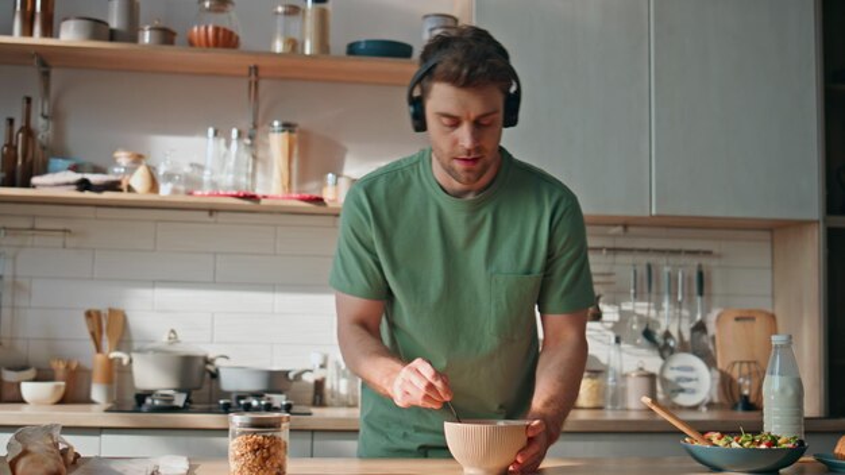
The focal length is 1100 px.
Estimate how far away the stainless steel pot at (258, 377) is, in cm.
383.2
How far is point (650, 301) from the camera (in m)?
4.305
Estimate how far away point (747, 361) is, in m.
4.250
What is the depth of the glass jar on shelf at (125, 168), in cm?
398.2
